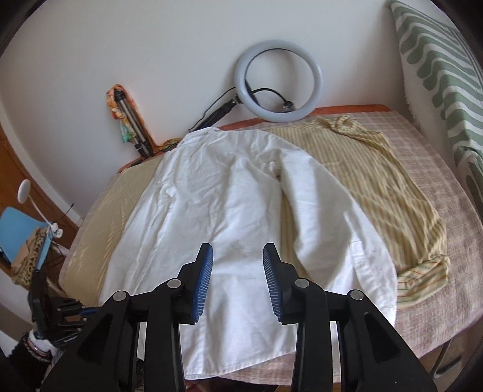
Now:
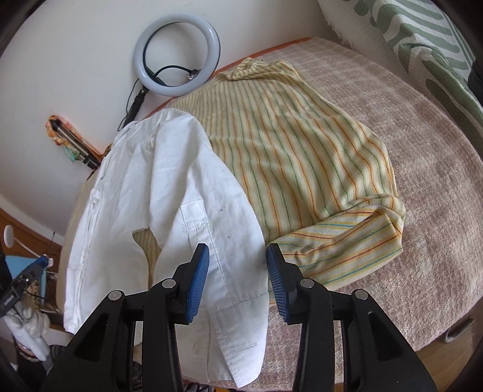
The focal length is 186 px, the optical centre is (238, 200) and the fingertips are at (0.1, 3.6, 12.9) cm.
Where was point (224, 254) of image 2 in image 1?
[378, 280]
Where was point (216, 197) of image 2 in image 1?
[371, 242]
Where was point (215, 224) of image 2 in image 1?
[371, 260]
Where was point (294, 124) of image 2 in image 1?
[400, 198]
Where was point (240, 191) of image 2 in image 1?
[381, 239]
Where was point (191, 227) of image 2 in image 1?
[355, 260]
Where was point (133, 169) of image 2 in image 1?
[239, 183]
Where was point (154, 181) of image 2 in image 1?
[299, 211]
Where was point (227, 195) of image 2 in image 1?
[377, 242]
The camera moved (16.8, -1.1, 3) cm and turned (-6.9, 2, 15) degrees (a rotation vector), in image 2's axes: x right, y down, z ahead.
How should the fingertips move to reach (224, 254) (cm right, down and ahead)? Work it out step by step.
Match in image 1: (378, 280)
Lens distortion: too large to triangulate
Estimated depth: about 12.3 cm
Right of the camera = (x - centre x) * depth / focal length = (224 - 238) * 12.3 / 186 = -0.9 cm
Down from the camera = (y - centre y) * depth / focal length = (254 - 200) * 12.3 / 186 = 3.6 cm
Offset = (right, down, depth) - fingertips = (-0.9, 3.6, 12.3) - (0.1, 3.6, 12.9) = (-1.0, 0.0, -0.6) cm
Is that point where the fingertips would close? yes
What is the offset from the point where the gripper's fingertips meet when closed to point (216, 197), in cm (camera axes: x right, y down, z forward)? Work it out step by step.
Match in image 1: (371, 242)
Lens distortion: too large to triangulate
Estimated depth: about 14.7 cm
Right of the camera = (x - centre x) * depth / focal length = (216 - 238) * 14.7 / 186 = -1.7 cm
Down from the camera = (y - centre y) * depth / focal length = (197 - 200) * 14.7 / 186 = -0.2 cm
Offset = (right, down, depth) - fingertips = (-1.7, -0.2, 14.7) - (0.1, 3.6, 12.9) = (-1.8, -3.8, 1.8) cm
Is that point where the fingertips would close? no
